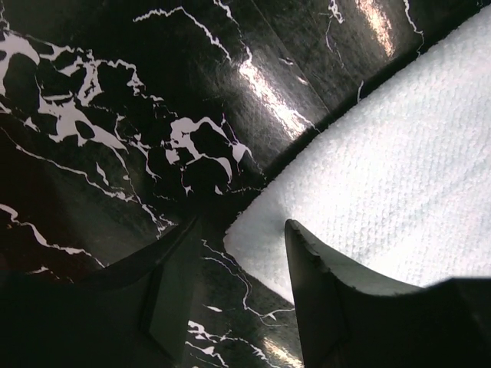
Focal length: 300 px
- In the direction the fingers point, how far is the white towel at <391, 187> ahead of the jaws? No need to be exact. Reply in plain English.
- The white towel at <391, 187>: 3 cm.
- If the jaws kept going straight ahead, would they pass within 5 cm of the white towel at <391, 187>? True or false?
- false
